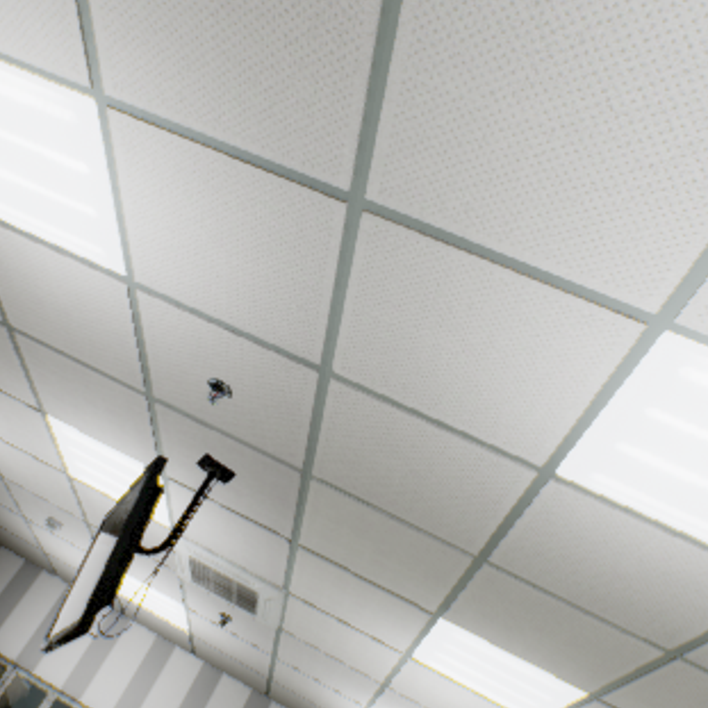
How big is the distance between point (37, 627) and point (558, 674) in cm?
690

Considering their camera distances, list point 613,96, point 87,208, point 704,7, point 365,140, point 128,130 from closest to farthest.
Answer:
point 704,7, point 613,96, point 365,140, point 128,130, point 87,208

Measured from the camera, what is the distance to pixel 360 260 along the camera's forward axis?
101 inches

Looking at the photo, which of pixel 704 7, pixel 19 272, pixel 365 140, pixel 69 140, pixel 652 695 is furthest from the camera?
pixel 652 695

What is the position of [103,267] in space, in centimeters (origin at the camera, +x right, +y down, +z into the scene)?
(-118, -41, 334)

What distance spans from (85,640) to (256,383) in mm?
6945

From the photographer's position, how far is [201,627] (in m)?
7.69

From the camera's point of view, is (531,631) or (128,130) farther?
(531,631)

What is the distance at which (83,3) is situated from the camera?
223 centimetres

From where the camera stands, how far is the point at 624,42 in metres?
1.66

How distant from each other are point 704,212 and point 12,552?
9.62 m

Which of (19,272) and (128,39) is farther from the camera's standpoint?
(19,272)

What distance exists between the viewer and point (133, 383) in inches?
161

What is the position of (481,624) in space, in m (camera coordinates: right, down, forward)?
(0.74, 1.60, 4.45)

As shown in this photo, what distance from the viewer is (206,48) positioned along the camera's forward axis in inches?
84.7

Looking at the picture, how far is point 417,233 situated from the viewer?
2.35m

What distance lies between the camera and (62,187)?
2.98 metres

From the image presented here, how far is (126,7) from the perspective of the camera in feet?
7.08

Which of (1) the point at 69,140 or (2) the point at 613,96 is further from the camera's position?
(1) the point at 69,140

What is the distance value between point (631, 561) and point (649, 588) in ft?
0.69

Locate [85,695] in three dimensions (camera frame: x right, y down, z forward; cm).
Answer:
(-318, 398, 855)

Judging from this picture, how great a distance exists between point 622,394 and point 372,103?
1282 millimetres

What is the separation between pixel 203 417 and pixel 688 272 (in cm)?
269
